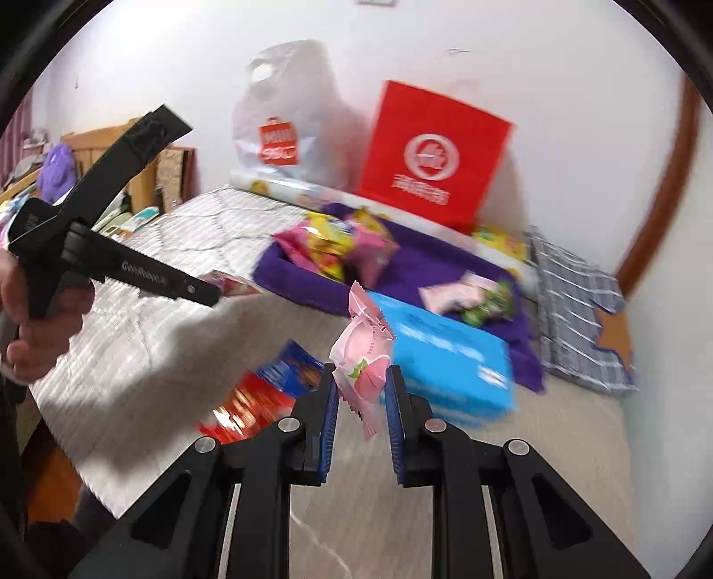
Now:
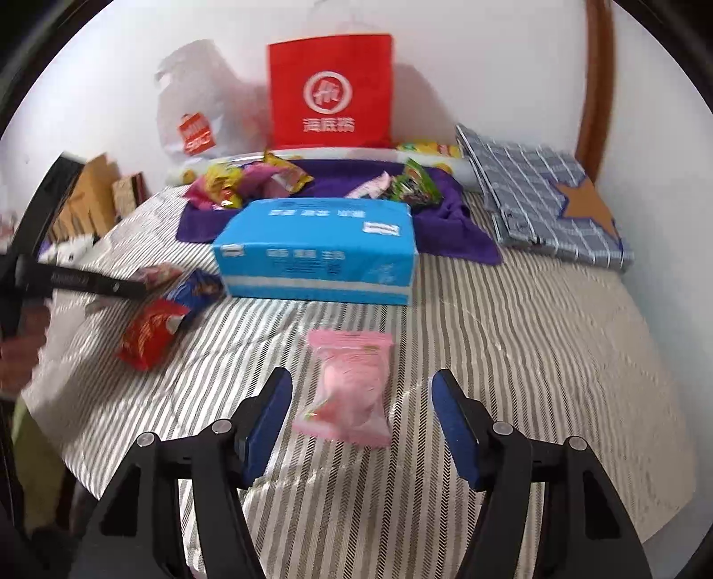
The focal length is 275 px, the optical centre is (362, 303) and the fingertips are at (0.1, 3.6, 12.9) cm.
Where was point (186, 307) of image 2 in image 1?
[293, 397]
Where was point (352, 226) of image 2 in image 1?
[470, 368]
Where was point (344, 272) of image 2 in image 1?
[455, 405]
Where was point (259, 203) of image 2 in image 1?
[383, 304]
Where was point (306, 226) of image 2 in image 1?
[437, 361]
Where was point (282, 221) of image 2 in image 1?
[415, 346]
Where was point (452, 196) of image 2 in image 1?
[526, 323]
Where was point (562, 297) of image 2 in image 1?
[576, 425]
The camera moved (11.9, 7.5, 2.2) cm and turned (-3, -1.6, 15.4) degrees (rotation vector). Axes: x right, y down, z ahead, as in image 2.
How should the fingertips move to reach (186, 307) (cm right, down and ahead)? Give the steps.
In image 1: (293, 397)
Lens distortion: too large to triangulate
Depth by eye: about 19.5 cm
Right of the camera: about -14.6 cm
Down from the camera: about 0.4 cm
From the fingertips = (right, down, depth) - fingertips = (-14.6, 0.4, 19.5) - (0.1, 3.6, 12.9) = (-14.7, -3.2, 6.6) cm
Between the fingers? no
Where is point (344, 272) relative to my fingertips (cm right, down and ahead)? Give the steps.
In image 1: (455, 405)
Lens distortion: too large to triangulate
Depth by eye: about 19.9 cm
Right of the camera = (x - centre x) * depth / focal length = (344 - 362) * 19.9 / 275 = -1.3 cm
Down from the camera = (y - centre y) * depth / focal length = (272 - 303) * 19.9 / 275 = -2.2 cm
From the fingertips = (right, down, depth) - fingertips = (-1.3, -2.2, 19.9) - (0.1, 3.6, 12.9) = (-1.4, -5.8, 7.0) cm
Between the fingers? no
